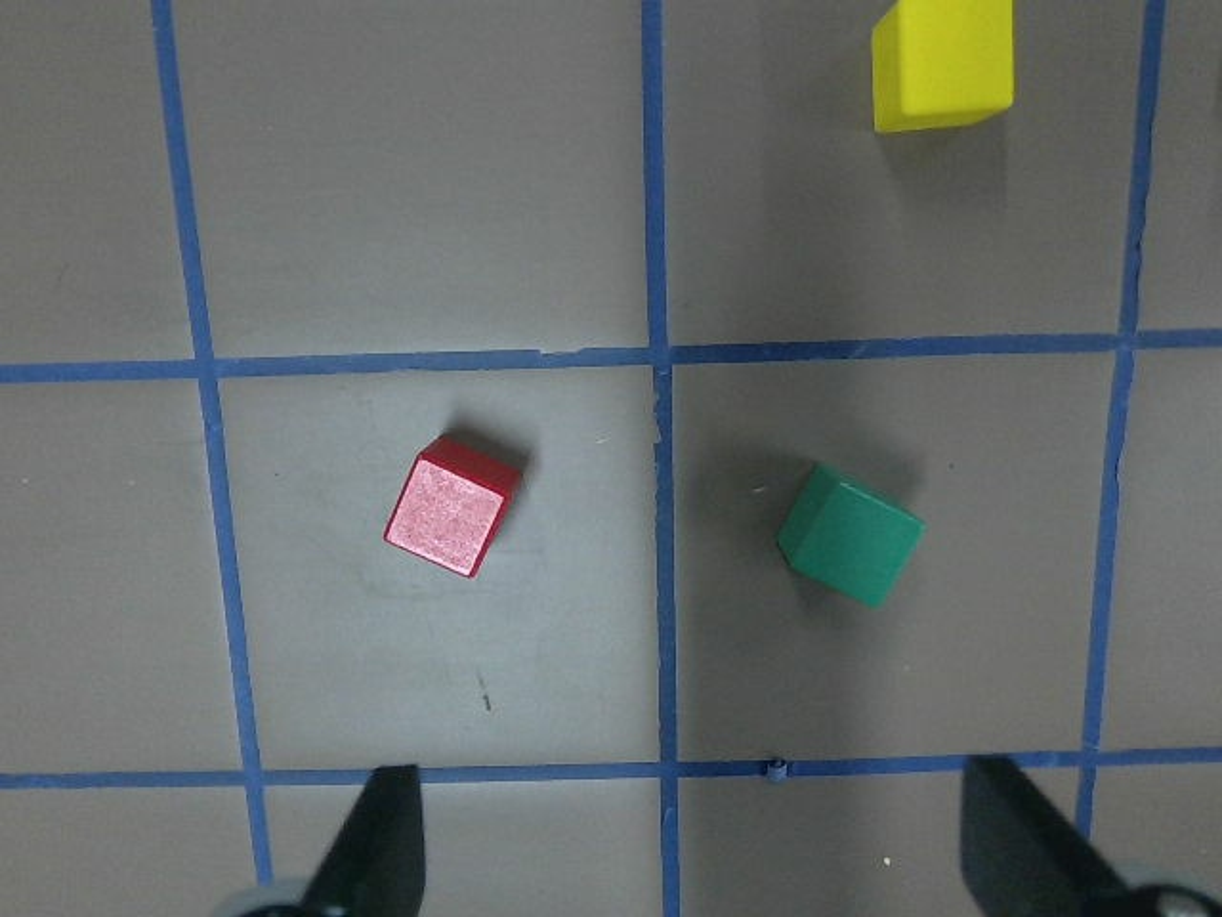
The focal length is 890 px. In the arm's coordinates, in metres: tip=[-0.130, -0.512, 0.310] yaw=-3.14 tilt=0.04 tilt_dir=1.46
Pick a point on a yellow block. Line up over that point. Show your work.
Yellow block: at (944, 52)
Where the gripper would land: (646, 476)
Gap right in the image ≈ 0.132 m
Gap up in the image ≈ 0.196 m
Image right, in the arm's axes = (cos(yaw), sin(yaw)) = (cos(-3.14), sin(-3.14)) = (-1.000, -0.002)
Image up, in the arm's axes = (-sin(yaw), cos(yaw)) = (0.002, -1.000)
Move = gap right · image right + gap up · image up = 0.132 · (-1.000, -0.002) + 0.196 · (0.002, -1.000) = (-0.132, -0.196) m
New position = tip + move = (-0.130, -0.512) + (-0.132, -0.196) = (-0.262, -0.708) m
Length of the move = √((-0.132)² + (-0.196)²) = 0.236 m
Already lined up (within 0.02 m)? 0.236 ≥ 0.02, so no
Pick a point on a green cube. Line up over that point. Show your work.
Green cube: at (846, 535)
Where the gripper would land: (646, 476)
Gap right in the image ≈ 0.096 m
Gap up in the image ≈ -0.022 m
Image right, in the arm's axes = (cos(yaw), sin(yaw)) = (cos(-3.14), sin(-3.14)) = (-1.000, -0.002)
Image up, in the arm's axes = (-sin(yaw), cos(yaw)) = (0.002, -1.000)
Move = gap right · image right + gap up · image up = 0.096 · (-1.000, -0.002) + (-0.022) · (0.002, -1.000) = (-0.096, 0.022) m
New position = tip + move = (-0.130, -0.512) + (-0.096, 0.022) = (-0.226, -0.490) m
Length of the move = √((-0.096)² + 0.022²) = 0.098 m
Already lined up (within 0.02 m)? 0.098 ≥ 0.02, so no
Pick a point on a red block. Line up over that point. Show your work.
Red block: at (451, 507)
Where the gripper would land: (646, 476)
Gap right in the image ≈ -0.095 m
Gap up in the image ≈ -0.004 m
Image right, in the arm's axes = (cos(yaw), sin(yaw)) = (cos(-3.14), sin(-3.14)) = (-1.000, -0.002)
Image up, in the arm's axes = (-sin(yaw), cos(yaw)) = (0.002, -1.000)
Move = gap right · image right + gap up · image up = -0.095 · (-1.000, -0.002) + (-0.004) · (0.002, -1.000) = (0.095, 0.004) m
New position = tip + move = (-0.130, -0.512) + (0.095, 0.004) = (-0.035, -0.508) m
Length of the move = √(0.095² + 0.004²) = 0.095 m
Already lined up (within 0.02 m)? 0.095 ≥ 0.02, so no
